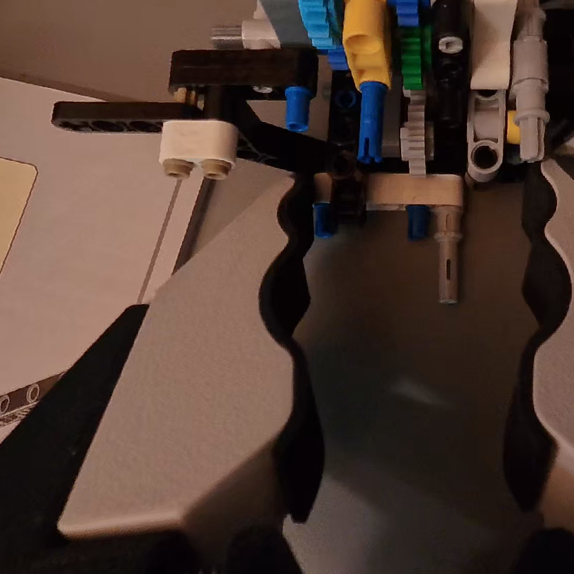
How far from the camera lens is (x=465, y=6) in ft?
0.323

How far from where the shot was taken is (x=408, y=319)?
0.469 ft

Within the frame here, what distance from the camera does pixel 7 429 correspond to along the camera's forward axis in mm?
167

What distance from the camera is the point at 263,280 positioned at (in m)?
0.101

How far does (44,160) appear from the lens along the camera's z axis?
0.174 meters

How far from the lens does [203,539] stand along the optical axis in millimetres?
69

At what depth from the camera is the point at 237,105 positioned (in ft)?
0.391

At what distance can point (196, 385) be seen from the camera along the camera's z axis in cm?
8.5

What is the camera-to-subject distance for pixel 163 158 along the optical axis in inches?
4.70
